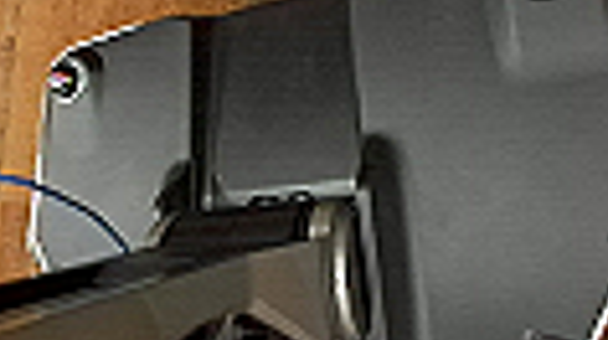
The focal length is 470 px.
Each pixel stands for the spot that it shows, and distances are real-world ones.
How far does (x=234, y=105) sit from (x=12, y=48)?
0.773m

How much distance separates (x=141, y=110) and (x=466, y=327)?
0.400 m

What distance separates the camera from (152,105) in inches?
20.73

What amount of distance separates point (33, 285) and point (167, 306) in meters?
0.070

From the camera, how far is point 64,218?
0.558 metres

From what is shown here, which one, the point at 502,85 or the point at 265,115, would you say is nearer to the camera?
the point at 502,85

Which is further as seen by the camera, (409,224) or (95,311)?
(409,224)

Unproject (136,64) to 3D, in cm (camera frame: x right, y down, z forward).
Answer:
(-19.8, -12.5, 54.5)

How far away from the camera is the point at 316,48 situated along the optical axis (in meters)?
0.497

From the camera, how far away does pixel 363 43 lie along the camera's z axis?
0.436 metres

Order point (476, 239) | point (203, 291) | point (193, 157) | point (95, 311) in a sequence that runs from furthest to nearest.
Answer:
point (193, 157) > point (476, 239) > point (203, 291) > point (95, 311)

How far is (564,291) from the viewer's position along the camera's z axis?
13.85 inches

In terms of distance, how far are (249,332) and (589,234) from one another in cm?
26.1

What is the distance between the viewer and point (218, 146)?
520 millimetres

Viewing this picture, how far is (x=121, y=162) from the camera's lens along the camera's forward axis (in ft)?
1.745

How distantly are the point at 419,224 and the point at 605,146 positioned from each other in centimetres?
15.4

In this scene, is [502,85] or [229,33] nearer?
[502,85]

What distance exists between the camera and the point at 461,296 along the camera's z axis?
37.0 cm

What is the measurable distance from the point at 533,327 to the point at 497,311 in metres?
0.026

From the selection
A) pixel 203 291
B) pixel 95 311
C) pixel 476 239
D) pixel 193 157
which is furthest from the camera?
pixel 193 157

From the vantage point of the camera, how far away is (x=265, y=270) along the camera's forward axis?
0.275 metres

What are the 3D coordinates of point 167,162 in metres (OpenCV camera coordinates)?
(-0.147, -0.009, 0.505)

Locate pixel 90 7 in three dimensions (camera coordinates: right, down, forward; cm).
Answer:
(-43.5, -33.2, 93.2)
